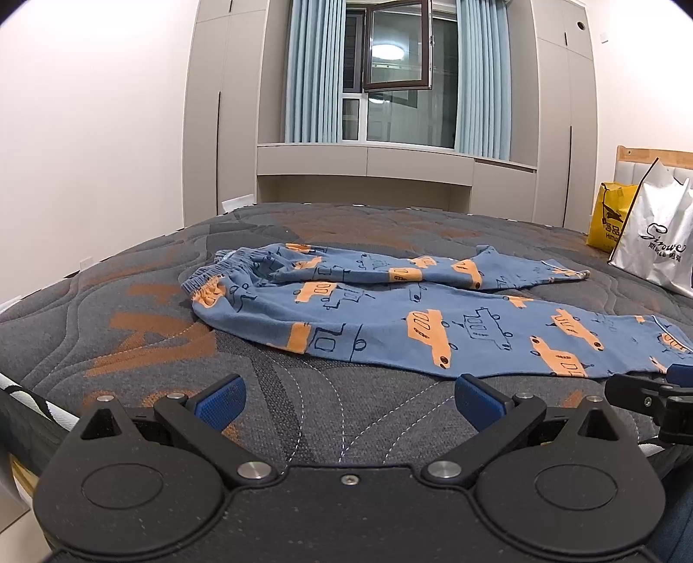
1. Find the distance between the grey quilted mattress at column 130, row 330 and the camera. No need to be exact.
I'd say 26 cm.
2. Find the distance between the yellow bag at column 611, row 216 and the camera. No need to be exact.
I'd say 78 cm.
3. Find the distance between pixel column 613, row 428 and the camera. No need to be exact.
I'd say 6 cm.
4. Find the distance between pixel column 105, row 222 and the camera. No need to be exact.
I'd say 124 cm.
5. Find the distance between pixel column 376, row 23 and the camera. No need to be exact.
I'd say 197 cm.
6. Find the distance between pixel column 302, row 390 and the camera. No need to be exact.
I'd say 22 cm.
